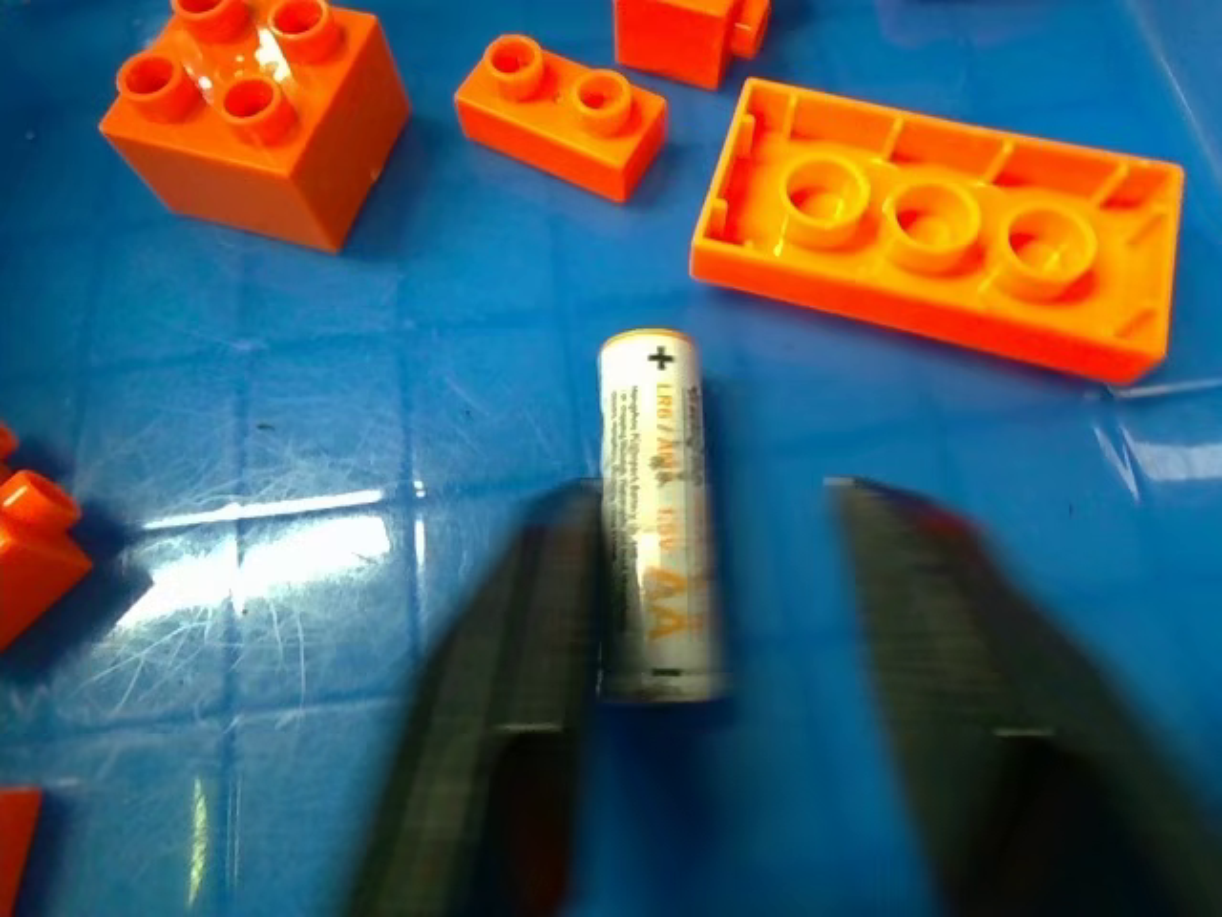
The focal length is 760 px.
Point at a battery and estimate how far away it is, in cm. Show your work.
Position in the image: (663, 537)
Endpoints: (659, 329), (664, 701)
Apparent size = √((664 - 659)² + (701 - 329)²) = 372 px
Physical size ≈ 4.9 cm
Distance = focal length · physical size / apparent size = 760 · 4.9 / 372 = 10.0 cm
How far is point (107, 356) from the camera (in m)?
0.119
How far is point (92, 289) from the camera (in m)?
0.123
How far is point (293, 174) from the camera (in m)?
0.109
